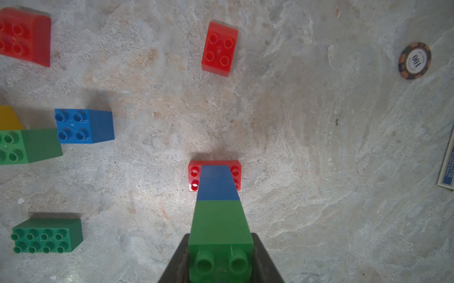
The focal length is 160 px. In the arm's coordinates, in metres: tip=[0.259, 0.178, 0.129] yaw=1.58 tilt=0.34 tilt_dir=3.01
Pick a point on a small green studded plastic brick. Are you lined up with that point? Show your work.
Small green studded plastic brick: at (220, 225)
Going straight down, the gripper lands at: (222, 238)
Gap right in the picture ≈ -0.001 m
Gap up in the picture ≈ 0.012 m
Picture right, in the arm's axes = (cos(yaw), sin(yaw)) = (cos(1.58), sin(1.58)) = (-0.009, 1.000)
Picture up, in the arm's axes = (-sin(yaw), cos(yaw)) = (-1.000, -0.009)
Move = gap right × picture right + gap up × picture up = -0.001 × (-0.009, 1.000) + 0.012 × (-1.000, -0.009) = (-0.012, -0.001) m
New position = tip + move = (0.259, 0.178) + (-0.012, -0.001) = (0.247, 0.177) m
Distance to move = √((-0.012)² + (-0.001)²) = 0.012 m
Lined up (within 0.02 m)? 0.012 < 0.02, so yes
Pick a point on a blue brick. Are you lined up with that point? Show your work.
Blue brick: at (217, 186)
Going straight down, the gripper lands at: (222, 238)
Gap right in the picture ≈ -0.003 m
Gap up in the picture ≈ 0.015 m
Picture right, in the arm's axes = (cos(yaw), sin(yaw)) = (cos(1.58), sin(1.58)) = (-0.009, 1.000)
Picture up, in the arm's axes = (-sin(yaw), cos(yaw)) = (-1.000, -0.009)
Move = gap right × picture right + gap up × picture up = -0.003 × (-0.009, 1.000) + 0.015 × (-1.000, -0.009) = (-0.015, -0.003) m
New position = tip + move = (0.259, 0.178) + (-0.015, -0.003) = (0.244, 0.175) m
Distance to move = √((-0.015)² + (-0.003)²) = 0.015 m
Lined up (within 0.02 m)? 0.015 < 0.02, so yes
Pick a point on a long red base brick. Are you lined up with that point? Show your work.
Long red base brick: at (194, 176)
Going straight down, the gripper lands at: (222, 238)
Gap right in the picture ≈ -0.029 m
Gap up in the picture ≈ 0.005 m
Picture right, in the arm's axes = (cos(yaw), sin(yaw)) = (cos(1.58), sin(1.58)) = (-0.009, 1.000)
Picture up, in the arm's axes = (-sin(yaw), cos(yaw)) = (-1.000, -0.009)
Move = gap right × picture right + gap up × picture up = -0.029 × (-0.009, 1.000) + 0.005 × (-1.000, -0.009) = (-0.005, -0.029) m
New position = tip + move = (0.259, 0.178) + (-0.005, -0.029) = (0.254, 0.149) m
Distance to move = √((-0.005)² + (-0.029)²) = 0.029 m
Lined up (within 0.02 m)? 0.029 ≥ 0.02, so no
